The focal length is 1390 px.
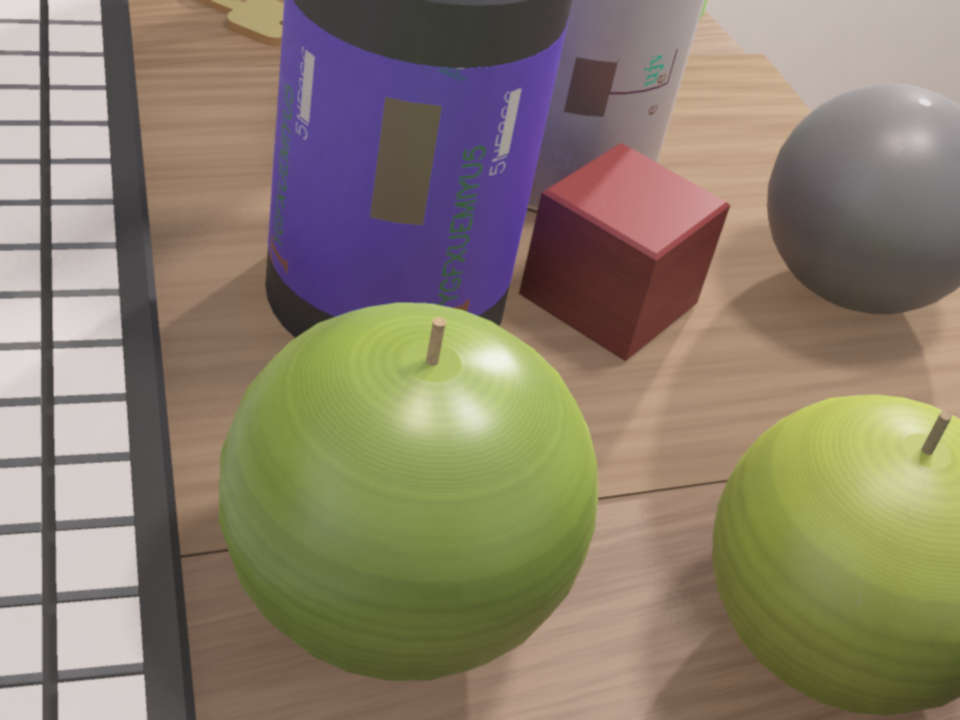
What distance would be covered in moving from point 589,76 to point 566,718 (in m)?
0.185

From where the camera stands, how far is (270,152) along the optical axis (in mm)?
434

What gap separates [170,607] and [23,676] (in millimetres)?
32

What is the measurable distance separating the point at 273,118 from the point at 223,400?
0.430 ft

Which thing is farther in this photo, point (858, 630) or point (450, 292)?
point (450, 292)

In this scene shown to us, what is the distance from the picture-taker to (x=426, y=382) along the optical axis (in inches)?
10.31

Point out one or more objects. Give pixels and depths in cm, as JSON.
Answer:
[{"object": "key", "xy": [253, 18], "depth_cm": 48.8}, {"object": "cube", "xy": [622, 249], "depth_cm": 36.7}]

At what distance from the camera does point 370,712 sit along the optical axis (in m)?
0.293

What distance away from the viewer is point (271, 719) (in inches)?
11.33

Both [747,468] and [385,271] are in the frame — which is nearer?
[747,468]

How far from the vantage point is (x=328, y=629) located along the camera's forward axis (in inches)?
10.36

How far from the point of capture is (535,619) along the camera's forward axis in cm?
27.3

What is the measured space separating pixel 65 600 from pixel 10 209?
0.424 ft

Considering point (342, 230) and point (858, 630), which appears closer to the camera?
point (858, 630)

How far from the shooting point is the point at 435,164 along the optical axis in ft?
1.066

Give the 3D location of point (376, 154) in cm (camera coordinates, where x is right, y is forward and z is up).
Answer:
(-2.4, 32.4, 4.8)

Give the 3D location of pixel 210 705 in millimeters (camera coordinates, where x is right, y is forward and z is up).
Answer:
(-56, 288, -71)

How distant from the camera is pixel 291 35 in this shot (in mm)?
324
